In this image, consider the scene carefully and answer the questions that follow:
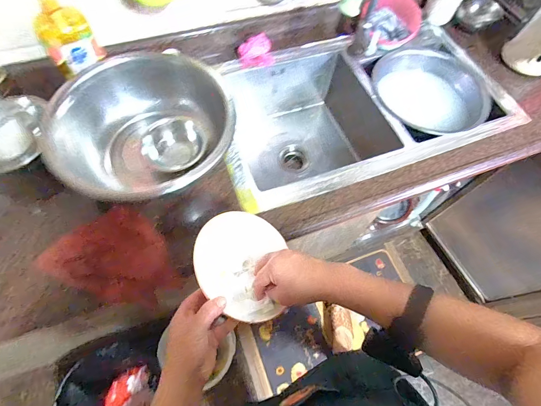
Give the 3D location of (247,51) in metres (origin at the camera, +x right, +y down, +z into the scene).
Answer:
(-0.070, -0.457, 0.921)

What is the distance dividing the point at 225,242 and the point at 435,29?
1074 mm

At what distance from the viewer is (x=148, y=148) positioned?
710 millimetres

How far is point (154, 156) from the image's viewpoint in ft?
2.37

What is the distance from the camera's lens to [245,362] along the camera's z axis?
1261 mm

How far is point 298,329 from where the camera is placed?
4.398 ft

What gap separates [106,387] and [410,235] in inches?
55.59

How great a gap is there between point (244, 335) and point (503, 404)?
43.72 inches

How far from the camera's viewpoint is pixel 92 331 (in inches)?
42.13

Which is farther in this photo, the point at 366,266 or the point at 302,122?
the point at 366,266

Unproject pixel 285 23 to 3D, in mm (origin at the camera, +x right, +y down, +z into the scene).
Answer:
(46, -543, 918)

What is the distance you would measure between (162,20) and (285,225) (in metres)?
0.64

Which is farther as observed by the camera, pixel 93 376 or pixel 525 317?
pixel 525 317

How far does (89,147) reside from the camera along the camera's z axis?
0.67 m

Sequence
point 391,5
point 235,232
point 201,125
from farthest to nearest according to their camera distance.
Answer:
point 391,5
point 201,125
point 235,232

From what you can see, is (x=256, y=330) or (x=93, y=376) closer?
(x=93, y=376)

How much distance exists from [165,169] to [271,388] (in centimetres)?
100.9

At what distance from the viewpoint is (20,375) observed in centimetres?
120.8

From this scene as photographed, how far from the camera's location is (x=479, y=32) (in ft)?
3.29

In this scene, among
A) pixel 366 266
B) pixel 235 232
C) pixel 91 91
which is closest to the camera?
pixel 235 232

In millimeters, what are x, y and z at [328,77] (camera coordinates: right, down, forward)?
(203, -440, 1069)

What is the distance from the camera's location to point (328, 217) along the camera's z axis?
702 millimetres

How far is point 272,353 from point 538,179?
1472mm
